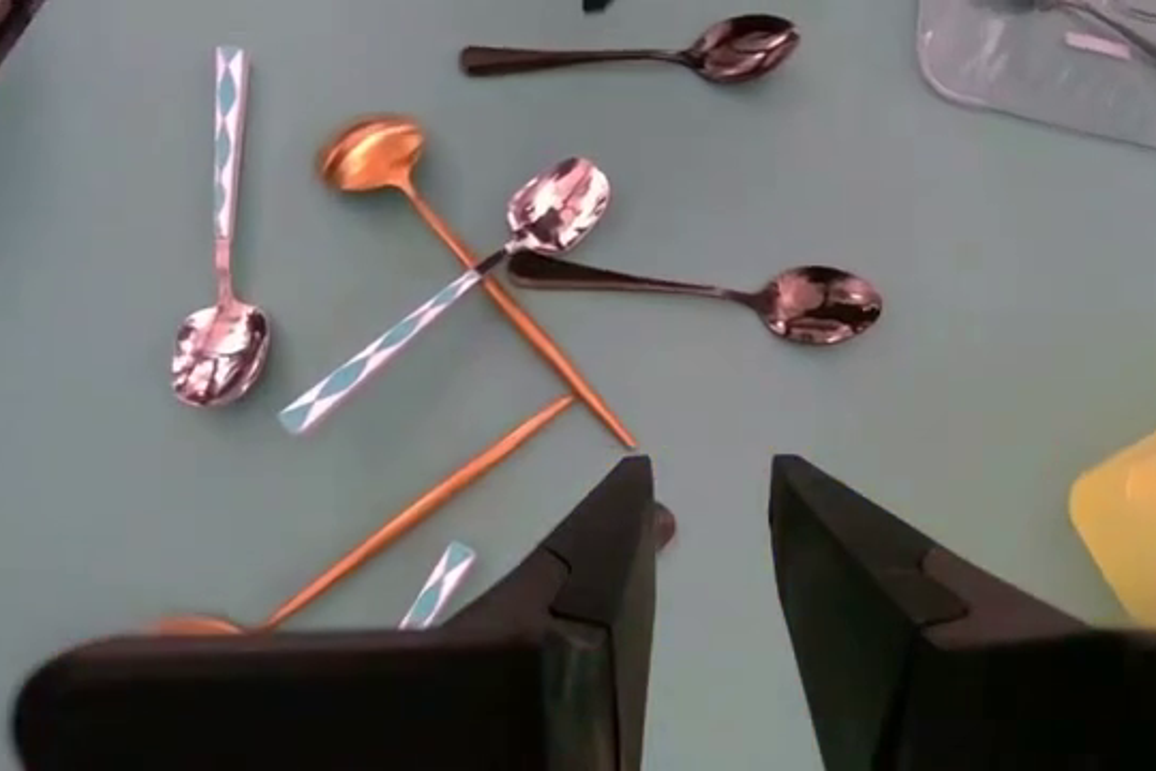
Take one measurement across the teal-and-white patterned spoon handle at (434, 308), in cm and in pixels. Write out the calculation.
Real size ≈ 12.4 cm
Opposite edges: (287, 427), (514, 245)
Size in the image = √((514 − 287)² + (427 − 245)²) = 291 px
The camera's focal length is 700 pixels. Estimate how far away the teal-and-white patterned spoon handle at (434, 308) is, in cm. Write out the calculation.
Depth = focal length × real size ÷ size in the image = 700 × 12.4 ÷ 291 = 29.8 cm
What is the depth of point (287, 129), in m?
0.327
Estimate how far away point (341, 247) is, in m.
0.315
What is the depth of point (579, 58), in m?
0.357
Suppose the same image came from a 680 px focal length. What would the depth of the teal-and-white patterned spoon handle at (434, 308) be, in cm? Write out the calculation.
Depth = focal length × real size ÷ size in the image = 680 × 12.4 ÷ 291 = 29.0 cm
